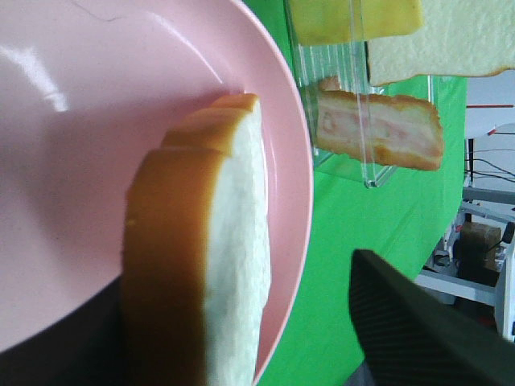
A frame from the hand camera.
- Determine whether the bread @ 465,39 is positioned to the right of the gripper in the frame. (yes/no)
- yes
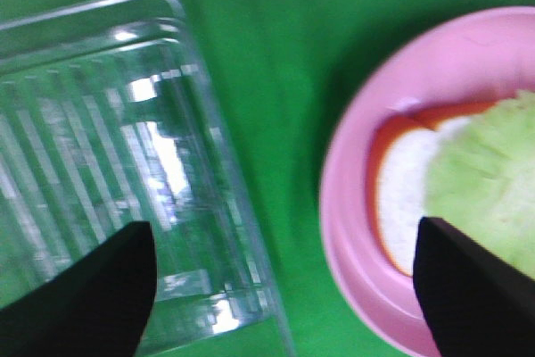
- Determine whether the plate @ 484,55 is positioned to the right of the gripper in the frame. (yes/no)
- yes
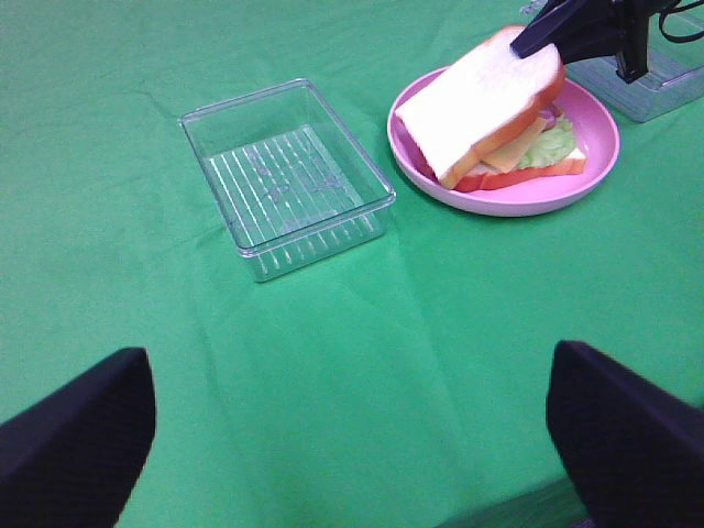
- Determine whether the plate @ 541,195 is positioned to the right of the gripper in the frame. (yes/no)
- yes
